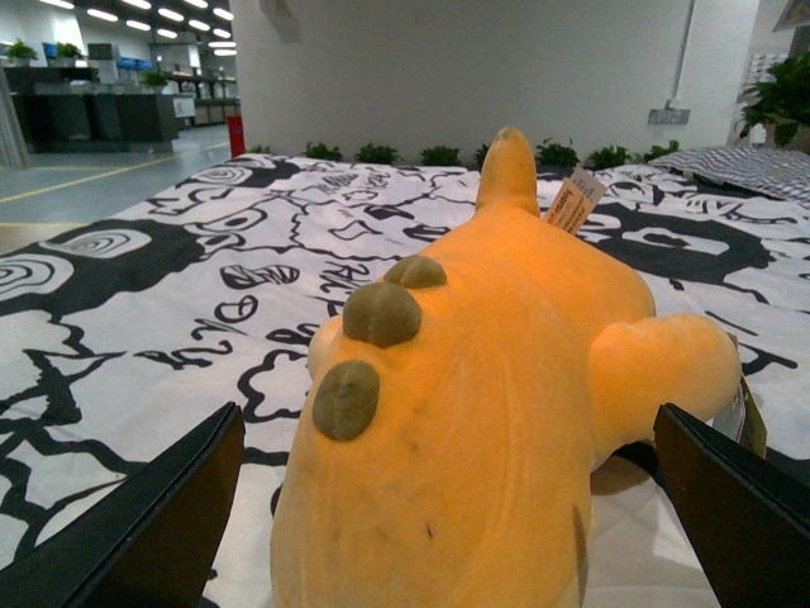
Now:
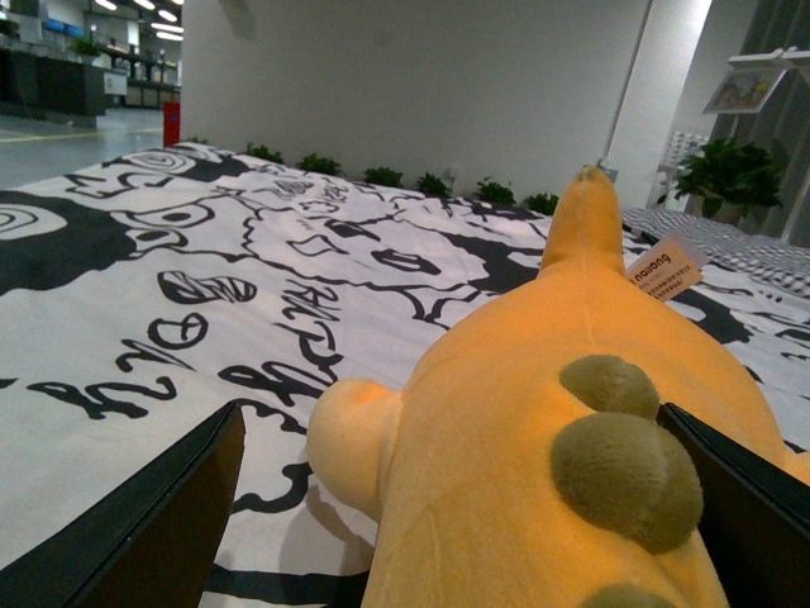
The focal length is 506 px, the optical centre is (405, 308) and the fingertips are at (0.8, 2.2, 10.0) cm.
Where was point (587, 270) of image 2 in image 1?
[495, 211]
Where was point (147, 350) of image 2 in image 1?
[213, 324]
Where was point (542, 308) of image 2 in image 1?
[443, 243]
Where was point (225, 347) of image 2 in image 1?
[271, 317]
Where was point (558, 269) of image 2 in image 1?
[478, 213]
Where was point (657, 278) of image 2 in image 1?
[568, 208]
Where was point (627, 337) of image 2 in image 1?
[484, 253]
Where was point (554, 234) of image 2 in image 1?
[481, 188]
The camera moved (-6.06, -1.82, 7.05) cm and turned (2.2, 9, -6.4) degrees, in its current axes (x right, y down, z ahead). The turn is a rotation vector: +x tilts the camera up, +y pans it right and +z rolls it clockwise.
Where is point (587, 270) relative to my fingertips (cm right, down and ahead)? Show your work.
In image 1: (495, 211)
Lens distortion: small
Without the rotation = (495, 211) rotated by (-2.2, -9, 6.4) degrees = (423, 238)
Parallax in x = 423 - 587 = -164 px
Pixels from centre = 423 - 405 = 18 px
Depth = (focal length × move right - pixels from centre × move ahead) / parallax = (506 × (-6.06) - 18 × 7.05) / (-164) = (-3066.36 - 126.9) / (-164) = -3193.26 / (-164) = 19.5 cm
Right of the camera = (x - centre x) × depth / focal length = (587 - 405) × 19.5 / 506 = 7.0 cm
Down from the camera = (y - centre y) × depth / focal length = (270 - 308) × 19.5 / 506 = -1.5 cm
Offset = (right, down, depth) - fingertips = (7.0, -1.5, 19.5) - (0.8, 2.2, 10.0) = (6.2, -3.7, 9.5) cm
Would closing now pinch that exact spot? no
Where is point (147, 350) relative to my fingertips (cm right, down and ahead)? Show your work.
In image 1: (213, 324)
Lens distortion: small
Without the rotation = (213, 324) rotated by (-2.2, -9, 6.4) degrees = (114, 318)
Parallax in x = 114 - 147 = -33 px
Pixels from centre = 114 - 405 = -291 px
Depth = (focal length × move right - pixels from centre × move ahead) / parallax = (506 × (-6.06) - (-291) × 7.05) / (-33) = (-3066.36 - (-2051.55)) / (-33) = -1014.81 / (-33) = 30.8 cm
Right of the camera = (x - centre x) × depth / focal length = (147 - 405) × 30.8 / 506 = -15.7 cm
Down from the camera = (y - centre y) × depth / focal length = (350 - 308) × 30.8 / 506 = 2.6 cm
Offset = (right, down, depth) - fingertips = (-15.7, 2.6, 30.8) - (0.8, 2.2, 10.0) = (-16.5, 0.4, 20.8) cm
Would closing now pinch that exact spot? no
